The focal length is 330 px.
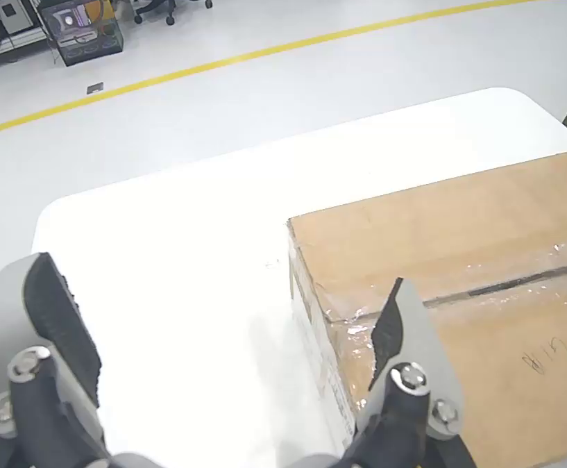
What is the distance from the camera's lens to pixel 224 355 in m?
0.413

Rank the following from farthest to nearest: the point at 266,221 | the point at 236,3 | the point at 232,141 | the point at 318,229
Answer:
the point at 236,3 > the point at 232,141 > the point at 266,221 > the point at 318,229

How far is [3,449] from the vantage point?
63 millimetres

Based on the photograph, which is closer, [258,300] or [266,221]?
[258,300]

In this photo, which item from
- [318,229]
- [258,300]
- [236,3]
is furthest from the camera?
[236,3]

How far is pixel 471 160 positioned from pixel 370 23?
2.292 metres

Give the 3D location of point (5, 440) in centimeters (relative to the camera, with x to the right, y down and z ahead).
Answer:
(-6.8, 5.1, 6.5)

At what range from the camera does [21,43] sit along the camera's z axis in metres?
2.458

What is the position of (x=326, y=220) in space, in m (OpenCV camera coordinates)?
(0.040, -0.012, 0.331)

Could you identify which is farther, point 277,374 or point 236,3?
point 236,3

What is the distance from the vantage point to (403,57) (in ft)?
7.042

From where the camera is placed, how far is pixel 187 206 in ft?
1.907

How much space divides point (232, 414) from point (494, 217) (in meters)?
0.337

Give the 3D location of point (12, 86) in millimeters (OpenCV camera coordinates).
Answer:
(-2040, -1149, 2256)

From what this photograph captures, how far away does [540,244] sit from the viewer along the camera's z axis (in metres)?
0.311

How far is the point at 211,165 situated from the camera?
0.644m

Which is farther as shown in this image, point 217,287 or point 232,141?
point 232,141

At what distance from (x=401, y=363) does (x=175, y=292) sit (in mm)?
430

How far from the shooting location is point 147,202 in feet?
1.943

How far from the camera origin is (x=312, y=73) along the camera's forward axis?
2.080m

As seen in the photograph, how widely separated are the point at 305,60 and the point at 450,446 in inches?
93.71

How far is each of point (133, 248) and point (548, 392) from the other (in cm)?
52.6

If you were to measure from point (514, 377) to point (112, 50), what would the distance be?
304.4 cm
